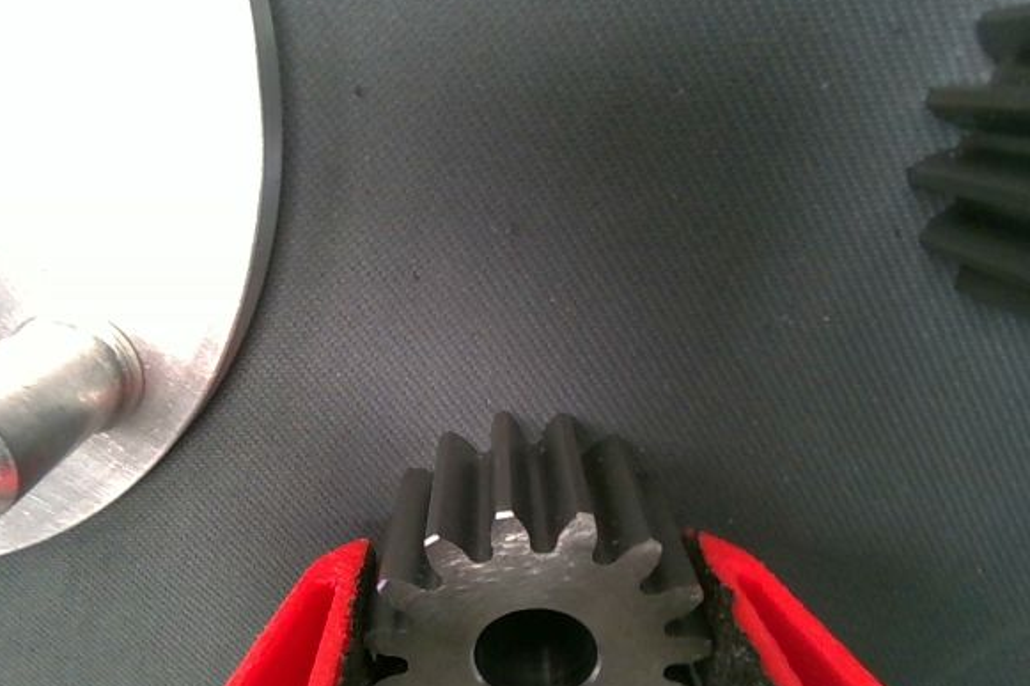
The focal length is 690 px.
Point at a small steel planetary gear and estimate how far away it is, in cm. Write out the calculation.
Position in the image: (539, 592)
Edges: (378, 585), (700, 594)
Span in pixels = sqrt((700 - 378)^2 + (594 - 585)^2) = 322 px
True span ≈ 3.7 cm
Depth = focal length * true span / span in pixels = 690 * 3.7 / 322 = 7.9 cm
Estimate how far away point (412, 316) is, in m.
0.086
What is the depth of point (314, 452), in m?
0.094
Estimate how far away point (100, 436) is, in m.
0.086
